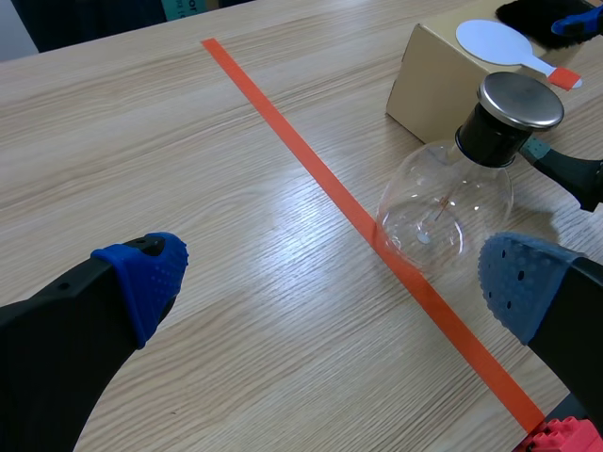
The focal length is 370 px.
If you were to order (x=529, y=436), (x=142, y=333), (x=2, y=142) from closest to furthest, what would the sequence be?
(x=142, y=333), (x=529, y=436), (x=2, y=142)

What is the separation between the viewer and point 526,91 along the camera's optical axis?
211 mm

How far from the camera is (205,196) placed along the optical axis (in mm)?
339

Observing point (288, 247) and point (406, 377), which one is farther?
point (288, 247)

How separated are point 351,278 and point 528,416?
16.0 cm

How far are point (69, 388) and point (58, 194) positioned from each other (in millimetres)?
318

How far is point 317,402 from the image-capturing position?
10.15 inches

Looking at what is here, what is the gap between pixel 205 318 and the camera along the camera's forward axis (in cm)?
28.2

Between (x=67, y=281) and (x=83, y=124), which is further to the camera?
(x=83, y=124)

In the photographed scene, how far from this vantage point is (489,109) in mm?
208

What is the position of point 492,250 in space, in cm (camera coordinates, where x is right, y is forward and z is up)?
(5.2, 10.3, -0.5)

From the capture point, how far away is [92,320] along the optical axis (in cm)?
7.7

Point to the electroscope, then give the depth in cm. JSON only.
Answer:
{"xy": [446, 198], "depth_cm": 26.3}

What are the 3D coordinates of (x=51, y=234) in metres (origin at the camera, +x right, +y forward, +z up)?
(-0.213, 0.308, -0.001)

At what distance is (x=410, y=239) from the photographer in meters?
0.327

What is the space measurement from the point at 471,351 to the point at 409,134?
23.3cm

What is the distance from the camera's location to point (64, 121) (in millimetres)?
374

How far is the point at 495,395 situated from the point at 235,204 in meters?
0.258
